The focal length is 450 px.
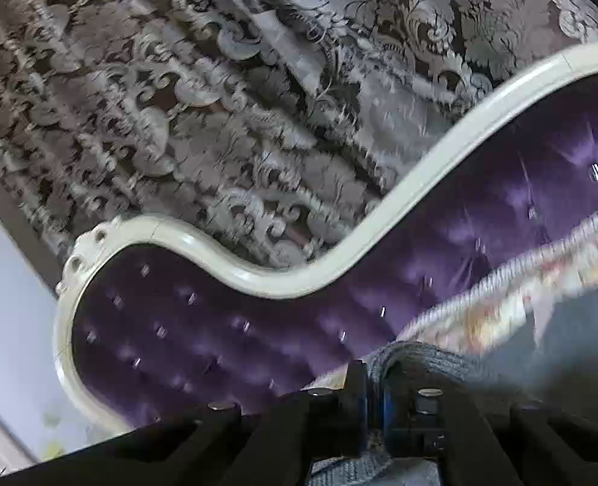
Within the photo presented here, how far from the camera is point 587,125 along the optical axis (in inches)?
16.83

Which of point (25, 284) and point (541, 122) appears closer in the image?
point (541, 122)

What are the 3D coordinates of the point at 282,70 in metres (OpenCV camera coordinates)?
(-0.032, -0.268, 0.672)

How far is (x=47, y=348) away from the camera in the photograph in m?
0.961

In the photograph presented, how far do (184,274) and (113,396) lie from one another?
29.9 centimetres

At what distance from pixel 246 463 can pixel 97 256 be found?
94.0 centimetres

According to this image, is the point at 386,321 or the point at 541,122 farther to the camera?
the point at 386,321

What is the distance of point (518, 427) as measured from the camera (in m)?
0.073

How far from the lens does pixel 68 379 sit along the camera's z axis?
0.835 metres

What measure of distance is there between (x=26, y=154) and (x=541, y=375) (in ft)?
3.835

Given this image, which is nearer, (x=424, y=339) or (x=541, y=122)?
(x=541, y=122)

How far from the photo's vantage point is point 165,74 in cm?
72.7

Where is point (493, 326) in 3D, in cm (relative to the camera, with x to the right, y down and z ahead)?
(20.5, 8.8, 44.1)

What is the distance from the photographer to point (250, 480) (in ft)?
0.210

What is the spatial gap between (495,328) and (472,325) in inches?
1.55

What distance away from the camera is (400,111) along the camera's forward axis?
56.9 centimetres

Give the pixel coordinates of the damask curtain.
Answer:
(307,21)

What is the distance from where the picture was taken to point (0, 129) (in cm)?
98.9
